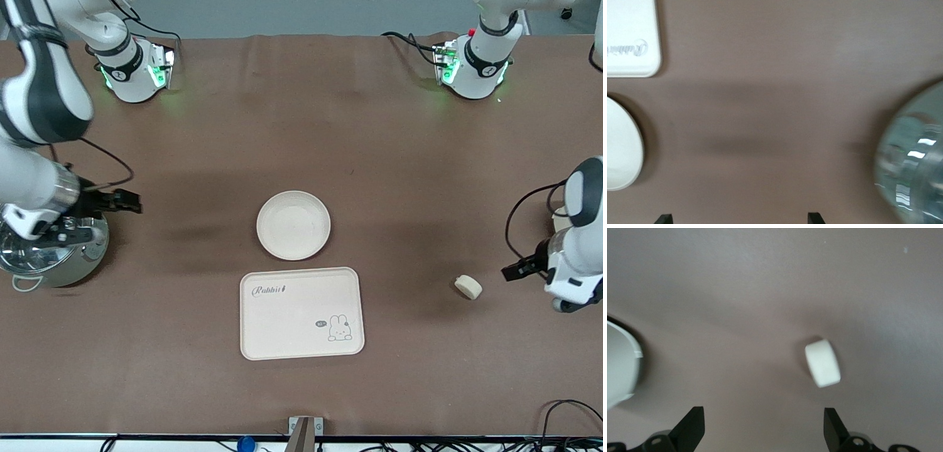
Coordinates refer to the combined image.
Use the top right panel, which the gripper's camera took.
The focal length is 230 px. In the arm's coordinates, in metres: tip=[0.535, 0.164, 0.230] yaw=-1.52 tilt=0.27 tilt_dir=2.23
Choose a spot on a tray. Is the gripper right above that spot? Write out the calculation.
Tray: pixel (610, 33)
Spot straight below the gripper: (777, 134)
Error right in the image ≈ -0.289 m
Error up in the image ≈ 0.166 m
Image right, in the arm's axes = (cos(yaw), sin(yaw)) = (cos(-1.52), sin(-1.52)) = (0.051, -0.999)
Image up, in the arm's axes = (-sin(yaw), cos(yaw)) = (0.999, 0.051)
Move = error right · image right + error up · image up = -0.289 · (0.051, -0.999) + 0.166 · (0.999, 0.051) = (0.151, 0.297) m
Target = tip + move = (0.535, 0.164) + (0.151, 0.297) = (0.686, 0.461) m
Distance to move = √(0.151² + 0.297²) = 0.333 m
Lined up (within 0.02 m)? 0.333 ≥ 0.02, so no
